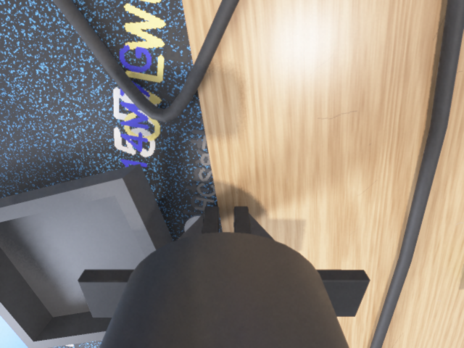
Query: Please state the horizontal and vertical adjustment that aligns the gripper's axis with the tray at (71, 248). (in meters) A rough figure will do.
Result: For the TCP to aim directly at the tray, the required in-plane correction is 0.10 m to the left and 0.03 m down.
Query: Please state the horizontal and vertical adjustment that aligns the gripper's axis with the surface at (272, 117). (in meters) A rough figure will do.
Result: For the TCP to aim directly at the surface at (272, 117), the required in-plane correction is 0.02 m to the right and 0.06 m up.
Query: Please state the horizontal and vertical adjustment that aligns the gripper's axis with the surface at (28, 258). (in meters) A rough figure will do.
Result: For the TCP to aim directly at the surface at (28, 258), the required in-plane correction is 0.14 m to the left and 0.04 m down.
Query: Please state the horizontal and vertical adjustment that aligns the gripper's axis with the surface at (158, 54). (in meters) A rough figure will do.
Result: For the TCP to aim directly at the surface at (158, 54), the required in-plane correction is 0.03 m to the left and 0.09 m up.
